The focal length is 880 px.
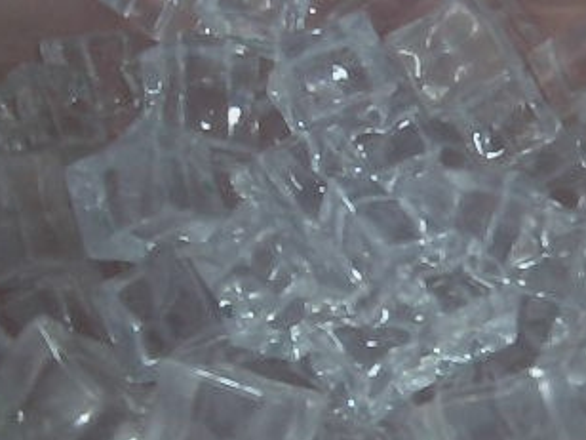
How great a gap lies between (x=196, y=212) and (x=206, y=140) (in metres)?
0.020

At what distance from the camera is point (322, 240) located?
18.6 centimetres

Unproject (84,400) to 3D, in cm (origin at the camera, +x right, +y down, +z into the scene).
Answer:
(-3.4, 3.0, 14.9)

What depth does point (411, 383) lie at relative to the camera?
0.166 m

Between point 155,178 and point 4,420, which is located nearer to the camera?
point 4,420

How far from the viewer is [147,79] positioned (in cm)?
20.9

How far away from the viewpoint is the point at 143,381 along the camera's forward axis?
16.8 cm

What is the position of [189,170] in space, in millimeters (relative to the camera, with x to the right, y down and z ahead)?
(-22, -11, 197)

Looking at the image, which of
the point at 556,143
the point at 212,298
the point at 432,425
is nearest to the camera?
the point at 432,425

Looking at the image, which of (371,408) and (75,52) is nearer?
(371,408)

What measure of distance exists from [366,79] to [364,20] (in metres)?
0.017

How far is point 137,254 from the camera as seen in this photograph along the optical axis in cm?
18.9

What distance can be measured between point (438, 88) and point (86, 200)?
0.281 ft

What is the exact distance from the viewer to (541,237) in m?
0.182

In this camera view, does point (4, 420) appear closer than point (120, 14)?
Yes

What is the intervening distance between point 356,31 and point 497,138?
0.140 ft

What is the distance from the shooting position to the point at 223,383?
0.517 ft

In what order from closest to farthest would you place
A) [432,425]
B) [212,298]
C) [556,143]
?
[432,425]
[212,298]
[556,143]

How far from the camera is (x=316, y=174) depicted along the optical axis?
0.650 ft

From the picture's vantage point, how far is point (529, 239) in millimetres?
182

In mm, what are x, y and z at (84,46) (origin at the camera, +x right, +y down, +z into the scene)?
(-47, -39, 211)

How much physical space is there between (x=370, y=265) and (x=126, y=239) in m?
0.052
